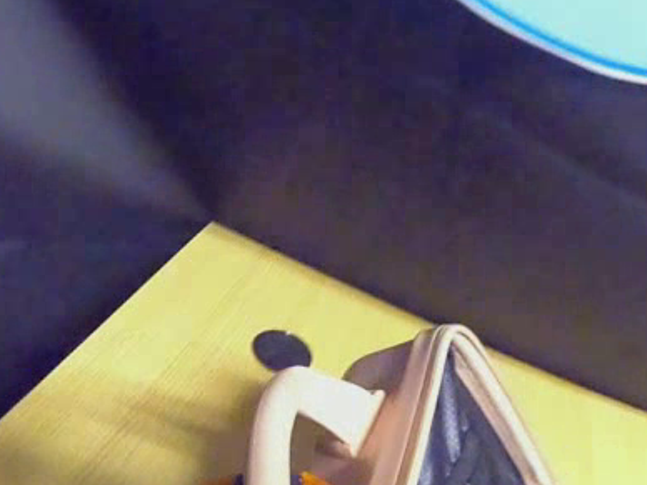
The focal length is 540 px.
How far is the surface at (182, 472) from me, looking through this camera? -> It's 0.339 m away.
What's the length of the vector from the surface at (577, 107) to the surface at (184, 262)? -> I'd say 0.387 m.
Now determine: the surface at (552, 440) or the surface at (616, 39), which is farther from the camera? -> The surface at (552, 440) is more distant.
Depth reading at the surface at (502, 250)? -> 0.455 m.
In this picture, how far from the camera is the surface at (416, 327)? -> That's 0.551 m.
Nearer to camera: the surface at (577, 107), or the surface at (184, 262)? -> The surface at (577, 107) is nearer the lens.
